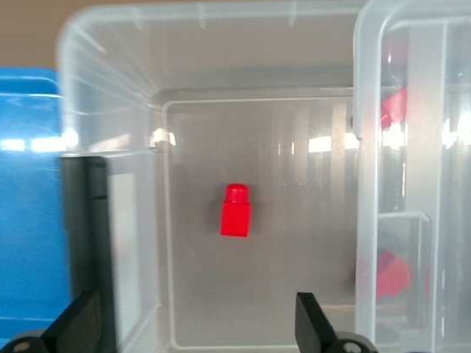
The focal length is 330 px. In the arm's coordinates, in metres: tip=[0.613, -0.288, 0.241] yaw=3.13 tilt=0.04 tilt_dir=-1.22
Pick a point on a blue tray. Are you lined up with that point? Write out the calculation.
Blue tray: at (4, 258)
Where the gripper would land: (213, 226)
Error right in the picture ≈ -0.263 m
Error up in the picture ≈ -0.038 m
Picture right, in the arm's axes = (cos(yaw), sin(yaw)) = (cos(3.13), sin(3.13)) = (-1.000, 0.012)
Picture up, in the arm's axes = (-sin(yaw), cos(yaw)) = (-0.012, -1.000)
Move = error right × picture right + error up × picture up = -0.263 × (-1.000, 0.012) + (-0.038) × (-0.012, -1.000) = (0.263, 0.035) m
Goal = tip + move = (0.613, -0.288) + (0.263, 0.035) = (0.876, -0.253) m
Distance to move = √(0.263² + 0.035²) = 0.265 m
Lined up (within 0.02 m)? 0.265 ≥ 0.02, so no
